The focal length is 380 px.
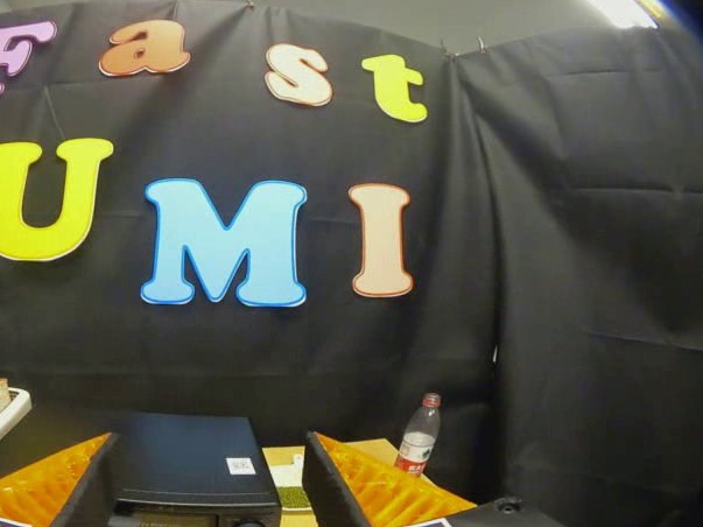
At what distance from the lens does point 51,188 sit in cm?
56.6

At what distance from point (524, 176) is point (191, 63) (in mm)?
912

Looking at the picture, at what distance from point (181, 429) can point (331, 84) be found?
930mm

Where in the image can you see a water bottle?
[419, 435]

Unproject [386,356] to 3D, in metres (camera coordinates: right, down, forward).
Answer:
(0.093, 0.247, 0.875)

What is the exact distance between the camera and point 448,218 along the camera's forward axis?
0.930 meters

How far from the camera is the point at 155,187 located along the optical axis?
0.667 meters

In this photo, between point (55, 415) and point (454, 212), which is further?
point (454, 212)

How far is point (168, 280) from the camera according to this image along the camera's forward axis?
2.195 feet

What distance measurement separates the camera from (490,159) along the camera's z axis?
1005 mm

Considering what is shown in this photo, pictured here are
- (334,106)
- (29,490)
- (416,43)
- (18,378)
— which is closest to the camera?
(29,490)

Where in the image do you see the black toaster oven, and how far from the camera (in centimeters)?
(191, 493), 26.9 centimeters

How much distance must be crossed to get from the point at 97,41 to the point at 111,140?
36.3 cm

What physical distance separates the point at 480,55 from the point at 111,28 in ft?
3.831

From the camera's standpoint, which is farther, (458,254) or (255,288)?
(458,254)

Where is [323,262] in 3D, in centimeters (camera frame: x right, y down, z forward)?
(-6.0, -0.1, 81.3)

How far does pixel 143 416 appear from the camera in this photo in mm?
410

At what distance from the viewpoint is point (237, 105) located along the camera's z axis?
29.81 inches

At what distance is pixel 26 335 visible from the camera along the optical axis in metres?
0.523
